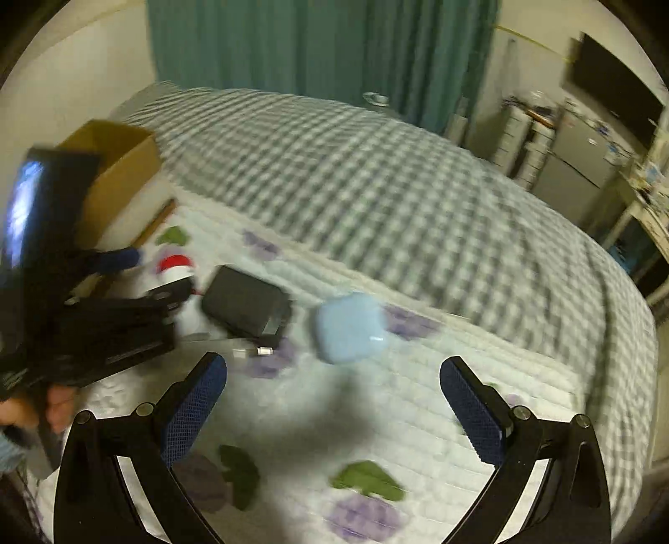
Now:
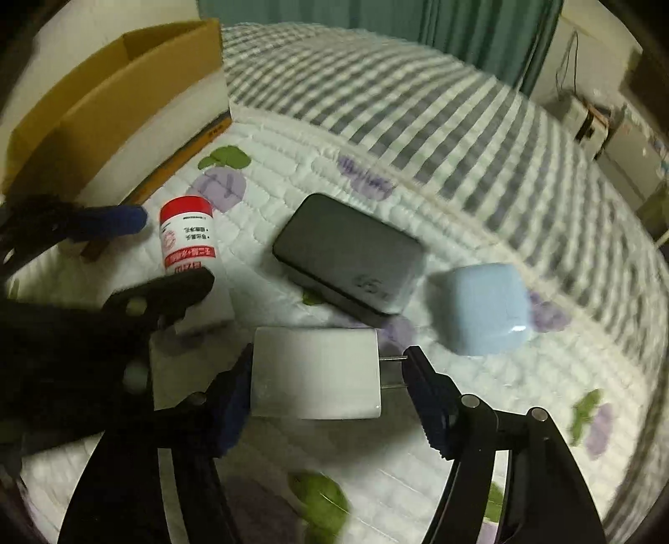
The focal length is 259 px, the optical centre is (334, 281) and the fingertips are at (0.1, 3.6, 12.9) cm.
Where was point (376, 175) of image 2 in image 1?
[268, 242]
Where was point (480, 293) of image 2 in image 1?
[339, 317]
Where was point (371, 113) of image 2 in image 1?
[269, 189]
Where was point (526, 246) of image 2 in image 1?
[391, 275]
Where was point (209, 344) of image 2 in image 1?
[167, 363]
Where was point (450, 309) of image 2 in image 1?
[318, 331]
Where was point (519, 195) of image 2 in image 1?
[385, 232]
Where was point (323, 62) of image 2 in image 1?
[242, 143]
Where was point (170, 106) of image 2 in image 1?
[131, 203]
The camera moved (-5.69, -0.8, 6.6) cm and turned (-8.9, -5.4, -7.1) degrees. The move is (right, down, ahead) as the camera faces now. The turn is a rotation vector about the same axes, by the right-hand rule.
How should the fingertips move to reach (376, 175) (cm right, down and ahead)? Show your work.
Same point in image 1: (268, 242)
Lens distortion: small
Corrected for the turn = (268, 242) rotated by (8.9, 5.4, 7.1) degrees = (299, 194)
Disparity in x = 299 - 376 = -77 px
Pixels from centre = 299 - 334 = -35 px
Depth = (focal length · move right - pixels from centre · move ahead) / disparity = (259 · (-5.69) - (-35) · 6.6) / (-77) = (-1473.71 - (-231)) / (-77) = -1242.71 / (-77) = 16.1 cm
Right of the camera ≈ 2.8 cm
Down from the camera ≈ -7.1 cm
From the fingertips = (right, down, depth) - fingertips = (2.8, -7.1, 16.1) - (0.1, 3.6, 12.9) = (2.7, -10.7, 3.2) cm
Between the fingers? no
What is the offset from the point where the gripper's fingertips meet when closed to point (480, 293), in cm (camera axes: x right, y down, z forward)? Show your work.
Same point in image 1: (339, 317)
Lens distortion: too large to triangulate
Depth ≈ 11.6 cm
Right of the camera ≈ 7.4 cm
Down from the camera ≈ 0.6 cm
From the fingertips = (right, down, depth) - fingertips = (7.4, 0.6, 11.6) - (0.1, 3.6, 12.9) = (7.3, -3.0, -1.3) cm
Between the fingers? no
